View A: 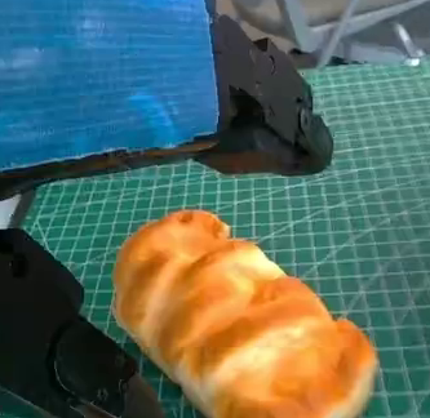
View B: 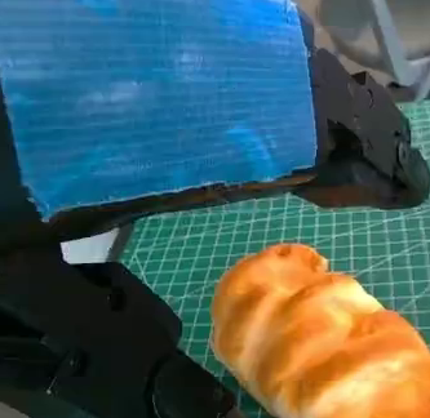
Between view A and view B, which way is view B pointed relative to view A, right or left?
left
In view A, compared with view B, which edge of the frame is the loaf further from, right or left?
right
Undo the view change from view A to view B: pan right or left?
right
